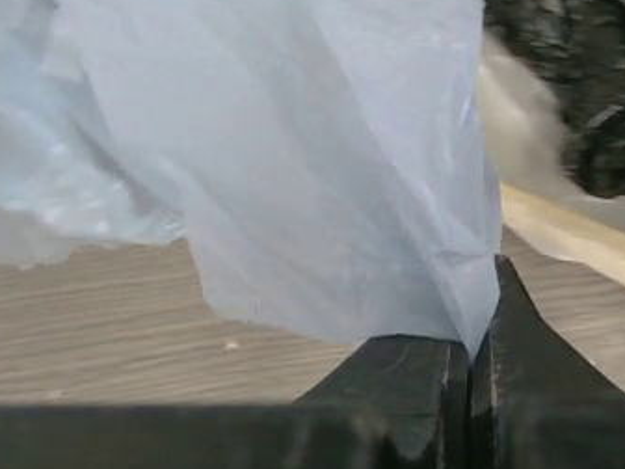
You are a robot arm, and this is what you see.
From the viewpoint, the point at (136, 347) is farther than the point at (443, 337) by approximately 11 in.
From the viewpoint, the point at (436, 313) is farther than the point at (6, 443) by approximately 3 in.
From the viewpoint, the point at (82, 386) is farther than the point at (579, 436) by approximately 14 in.
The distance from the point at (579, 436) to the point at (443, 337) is 3 in.
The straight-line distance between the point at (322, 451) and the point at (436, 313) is 3 in.
